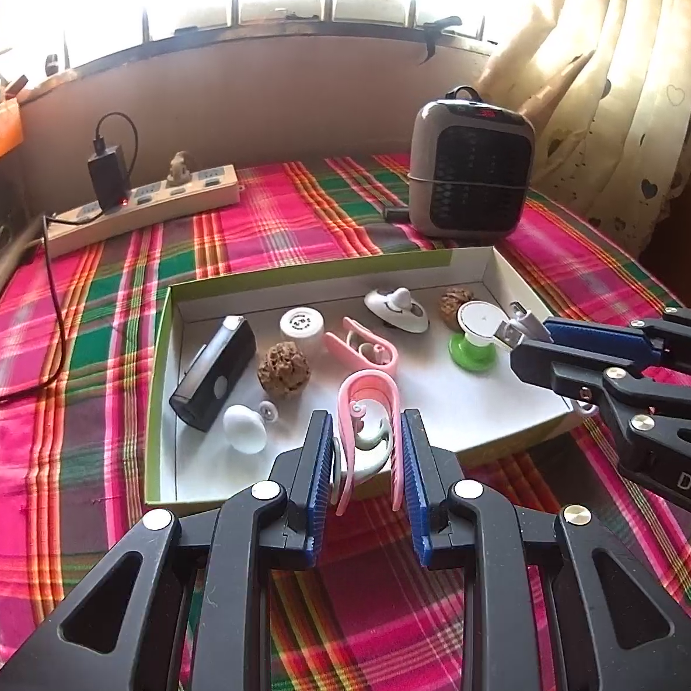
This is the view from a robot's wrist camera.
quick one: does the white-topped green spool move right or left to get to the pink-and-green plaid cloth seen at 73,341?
left
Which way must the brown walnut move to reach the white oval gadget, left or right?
right
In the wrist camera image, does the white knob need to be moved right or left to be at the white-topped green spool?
right
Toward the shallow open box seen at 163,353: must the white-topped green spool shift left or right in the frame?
left
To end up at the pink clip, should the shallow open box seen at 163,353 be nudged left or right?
right
